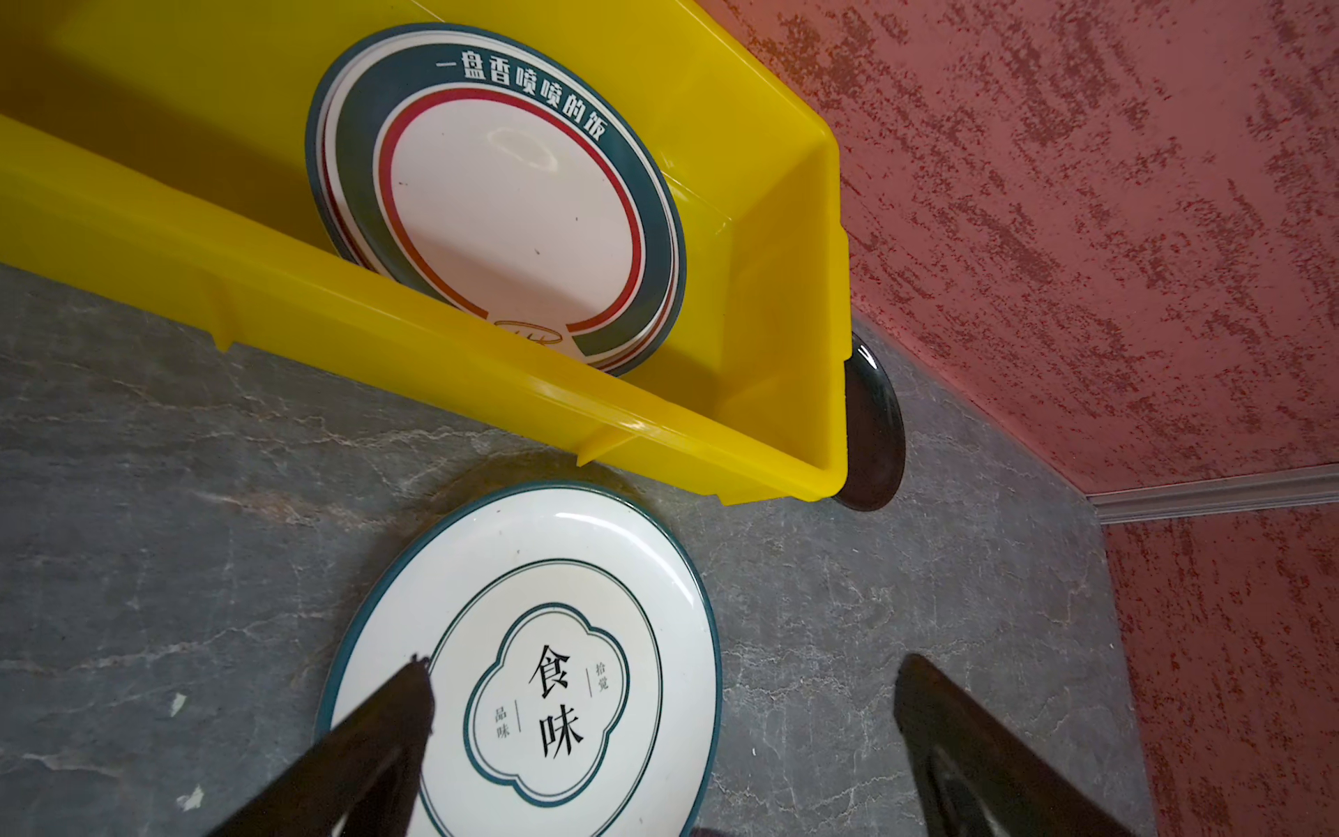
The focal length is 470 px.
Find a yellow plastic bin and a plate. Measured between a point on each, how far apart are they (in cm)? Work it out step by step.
Yellow plastic bin: at (155, 97), depth ~ 19.7 cm
Plate: at (546, 597), depth ~ 23.0 cm
Difference across the image ~ 26.0 cm
Depth difference = 23.0 - 19.7 = 3.3 cm
Distance = sqrt(difference across the image**2 + depth difference**2) = sqrt(26.0**2 + 3.3**2) = 26.2 cm
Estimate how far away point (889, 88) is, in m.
0.321
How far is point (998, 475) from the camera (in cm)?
53.9
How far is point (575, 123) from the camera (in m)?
0.292
